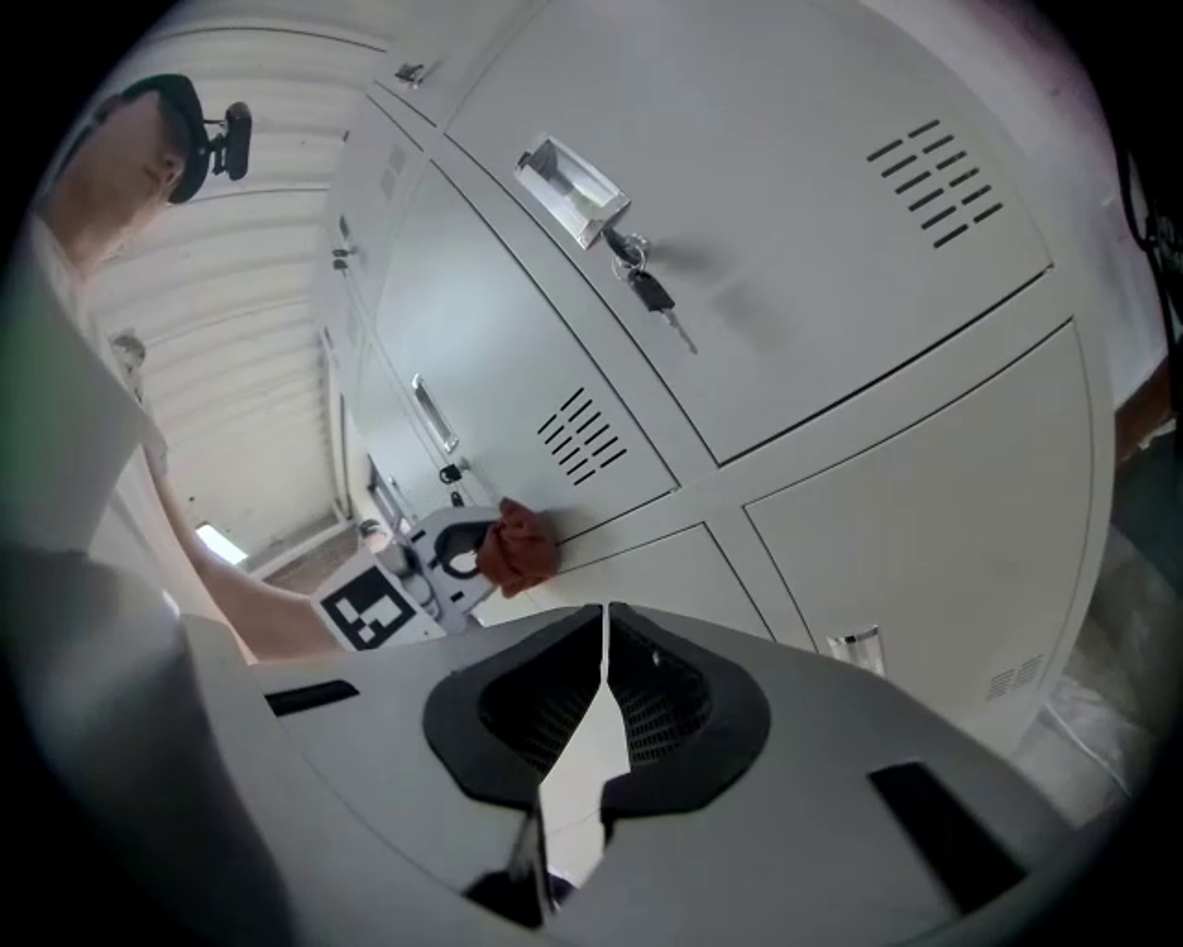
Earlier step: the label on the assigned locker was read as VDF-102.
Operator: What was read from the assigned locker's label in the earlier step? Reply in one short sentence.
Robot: The assigned locker's label was read as VDF-102.
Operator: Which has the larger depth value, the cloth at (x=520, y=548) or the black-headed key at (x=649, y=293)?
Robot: cloth
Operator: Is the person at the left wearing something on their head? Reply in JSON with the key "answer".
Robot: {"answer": "yes"}
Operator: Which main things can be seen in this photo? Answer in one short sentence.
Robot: There are grey metal lockers with keys, a person in a cap, a reddish-brown cloth, a black-and-white square marker and grey grippers with black fingers.
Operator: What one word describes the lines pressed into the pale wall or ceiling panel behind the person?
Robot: Ridges
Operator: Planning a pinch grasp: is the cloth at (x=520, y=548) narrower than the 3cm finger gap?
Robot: No.
